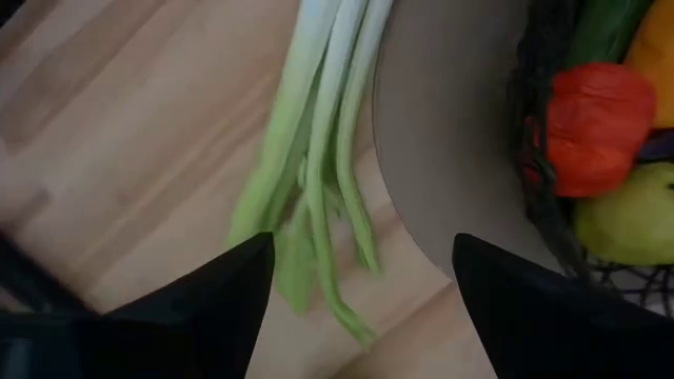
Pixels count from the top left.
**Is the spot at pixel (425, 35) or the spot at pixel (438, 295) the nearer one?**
the spot at pixel (425, 35)

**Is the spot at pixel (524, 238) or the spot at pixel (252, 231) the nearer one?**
the spot at pixel (252, 231)

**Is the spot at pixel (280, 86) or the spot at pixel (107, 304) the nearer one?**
the spot at pixel (280, 86)

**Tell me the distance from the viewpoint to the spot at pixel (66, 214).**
about 28 centimetres

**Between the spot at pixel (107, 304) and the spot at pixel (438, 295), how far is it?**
about 29 centimetres

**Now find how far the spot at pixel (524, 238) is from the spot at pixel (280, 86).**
about 24 centimetres

